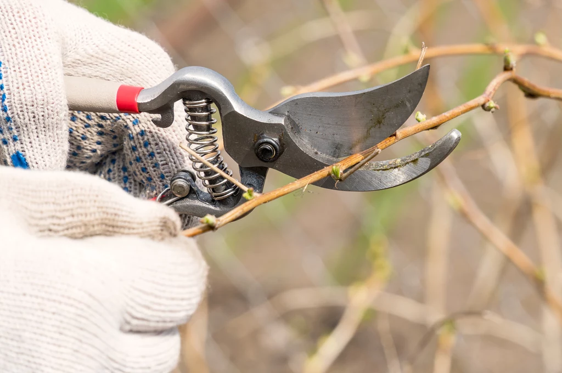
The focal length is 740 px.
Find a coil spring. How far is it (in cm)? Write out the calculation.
Location: (207, 147)
Opposite edges: (193, 100), (220, 198)
Apparent size = sqrt((220 - 193)^2 + (198 - 100)^2) = 102 px
Real size ≈ 3.7 cm
Distance = focal length * real size / apparent size = 740 * 3.7 / 102 = 26.8 cm
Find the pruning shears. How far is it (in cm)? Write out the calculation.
Location: (270, 133)
Opposite edges: (71, 107), (455, 143)
Apparent size = sqrt((455 - 71)^2 + (143 - 107)^2) = 386 px
Real size ≈ 13.8 cm
Distance = focal length * real size / apparent size = 740 * 13.8 / 386 = 26.5 cm
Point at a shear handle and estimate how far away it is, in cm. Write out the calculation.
Location: (100, 95)
Opposite edges: (66, 90), (136, 100)
Apparent size = sqrt((136 - 66)^2 + (100 - 90)^2) = 71 px
Real size ≈ 2.5 cm
Distance = focal length * real size / apparent size = 740 * 2.5 / 71 = 26.1 cm
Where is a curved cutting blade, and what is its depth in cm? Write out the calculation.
Location: (353, 115)
Opposite edges: (293, 130), (421, 97)
Apparent size = sqrt((421 - 293)^2 + (130 - 97)^2) = 132 px
Real size ≈ 4.6 cm
Distance = focal length * real size / apparent size = 740 * 4.6 / 132 = 25.8 cm
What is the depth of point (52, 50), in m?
0.26
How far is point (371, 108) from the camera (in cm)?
25.4
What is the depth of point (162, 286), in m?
0.24
